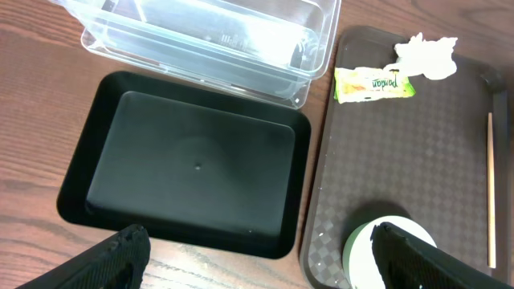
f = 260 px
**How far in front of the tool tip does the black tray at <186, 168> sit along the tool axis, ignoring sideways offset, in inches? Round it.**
9in

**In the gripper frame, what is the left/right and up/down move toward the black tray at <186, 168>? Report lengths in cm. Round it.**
left by 9cm, down by 11cm

